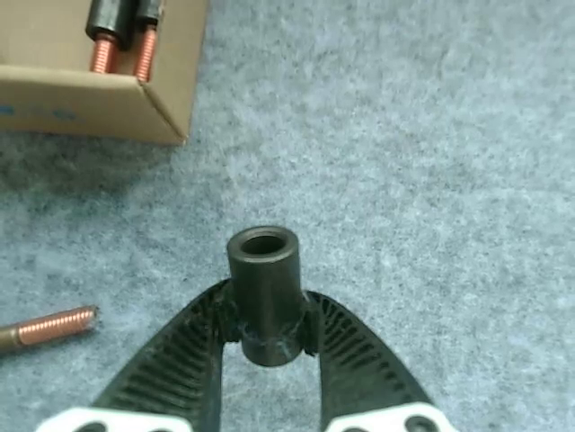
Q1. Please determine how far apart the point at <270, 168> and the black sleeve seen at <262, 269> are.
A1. Approximately 8.1 centimetres.

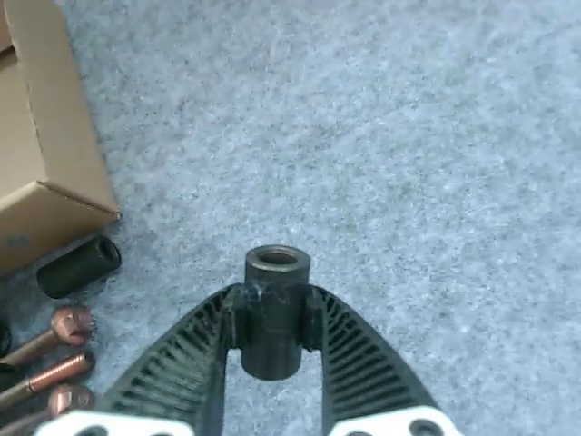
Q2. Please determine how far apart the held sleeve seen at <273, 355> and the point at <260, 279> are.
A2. Approximately 2.4 centimetres.

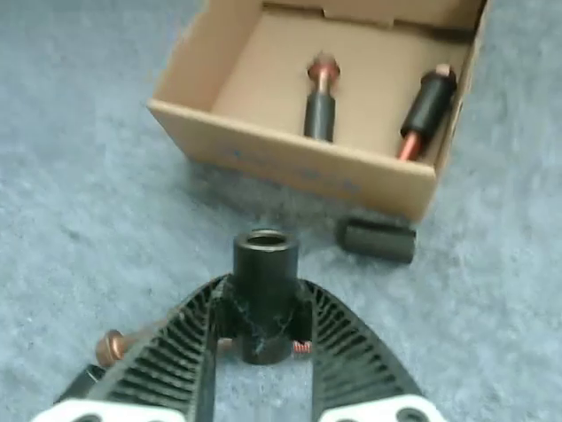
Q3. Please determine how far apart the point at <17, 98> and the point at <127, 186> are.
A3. Approximately 13.9 centimetres.

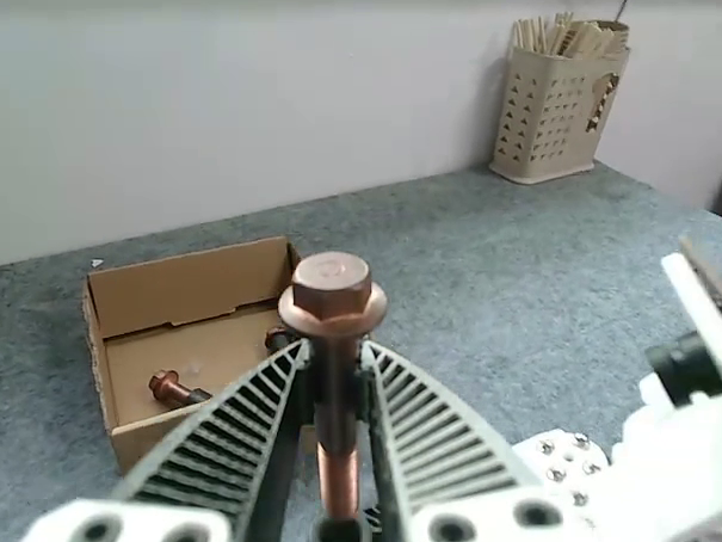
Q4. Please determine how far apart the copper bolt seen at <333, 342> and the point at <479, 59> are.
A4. Approximately 61.1 centimetres.

